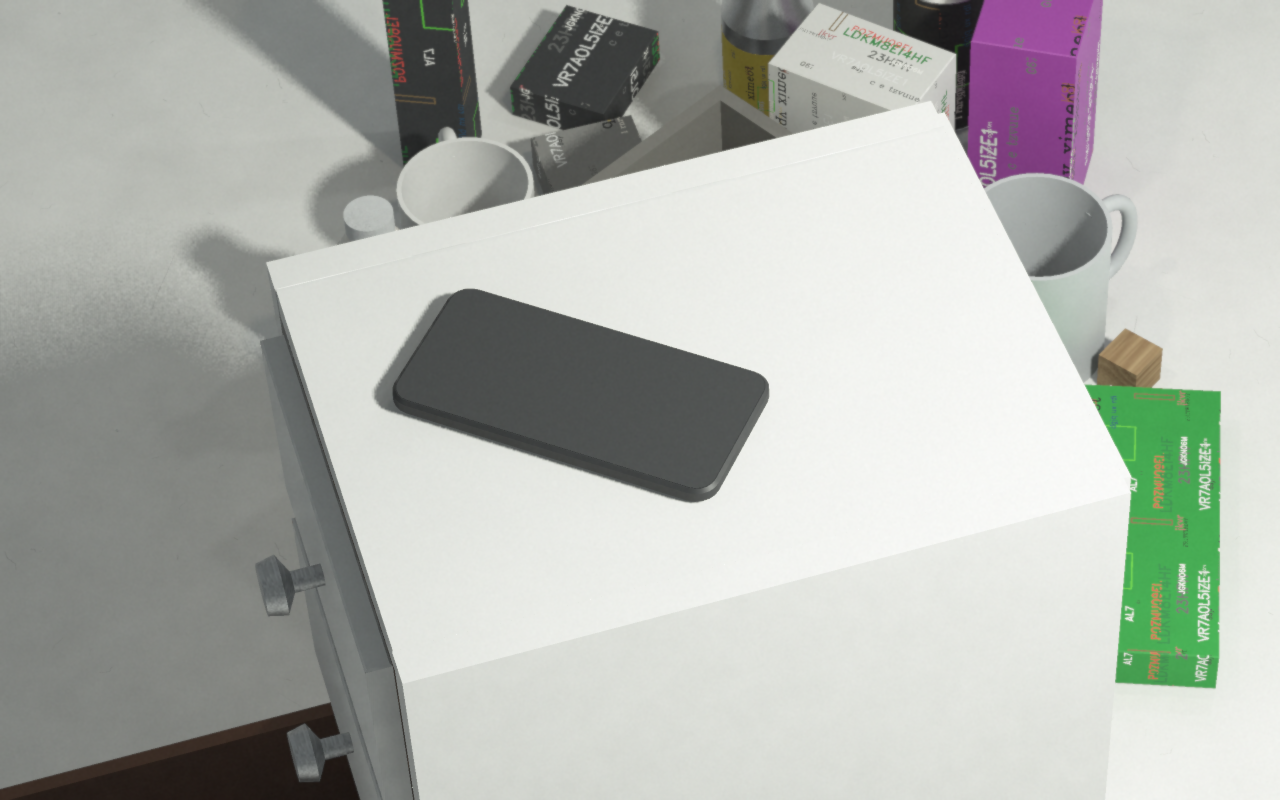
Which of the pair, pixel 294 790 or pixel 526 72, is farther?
pixel 526 72

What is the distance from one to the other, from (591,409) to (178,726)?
637 millimetres

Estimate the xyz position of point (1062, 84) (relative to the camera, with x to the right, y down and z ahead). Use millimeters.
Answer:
(258, -192, 2293)

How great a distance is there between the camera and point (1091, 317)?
2283 millimetres

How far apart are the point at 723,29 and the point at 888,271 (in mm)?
771

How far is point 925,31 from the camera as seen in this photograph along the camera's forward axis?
94.76 inches

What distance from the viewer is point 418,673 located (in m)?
1.542

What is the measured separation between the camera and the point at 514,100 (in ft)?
8.176

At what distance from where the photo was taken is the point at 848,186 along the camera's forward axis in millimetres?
1717

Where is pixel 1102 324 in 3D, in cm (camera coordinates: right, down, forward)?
(28.4, -4.6, 230.7)

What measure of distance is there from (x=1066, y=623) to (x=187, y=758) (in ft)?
1.592

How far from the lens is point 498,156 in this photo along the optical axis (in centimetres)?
237.4

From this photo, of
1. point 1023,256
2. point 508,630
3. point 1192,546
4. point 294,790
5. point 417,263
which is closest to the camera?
point 508,630

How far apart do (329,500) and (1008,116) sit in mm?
812

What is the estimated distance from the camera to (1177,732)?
2.146m

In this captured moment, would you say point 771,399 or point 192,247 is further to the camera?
point 192,247

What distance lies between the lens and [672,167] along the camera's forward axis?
1730 mm
